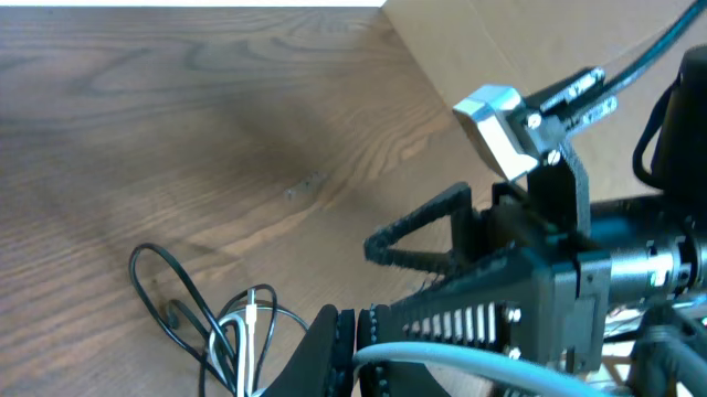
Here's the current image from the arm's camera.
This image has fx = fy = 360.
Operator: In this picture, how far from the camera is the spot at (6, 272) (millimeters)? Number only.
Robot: 284
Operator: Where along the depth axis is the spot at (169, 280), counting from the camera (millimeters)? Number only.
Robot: 353
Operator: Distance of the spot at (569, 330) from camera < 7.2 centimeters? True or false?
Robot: false
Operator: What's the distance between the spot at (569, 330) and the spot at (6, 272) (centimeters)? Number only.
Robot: 39.4
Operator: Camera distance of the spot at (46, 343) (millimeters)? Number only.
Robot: 282
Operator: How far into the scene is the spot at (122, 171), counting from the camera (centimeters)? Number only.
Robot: 36.6
